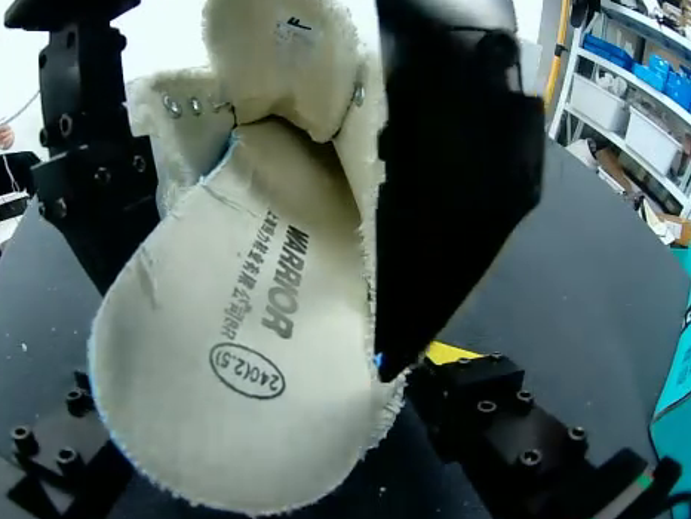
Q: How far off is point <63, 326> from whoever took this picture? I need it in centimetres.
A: ~10.9 cm
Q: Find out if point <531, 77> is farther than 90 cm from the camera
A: no
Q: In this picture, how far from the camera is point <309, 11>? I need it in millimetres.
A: ~108 mm
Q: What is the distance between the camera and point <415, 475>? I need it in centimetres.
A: ~9.7 cm
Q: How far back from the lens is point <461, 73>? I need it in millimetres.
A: ~38 mm
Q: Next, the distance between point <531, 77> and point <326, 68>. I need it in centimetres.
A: ~45.3 cm
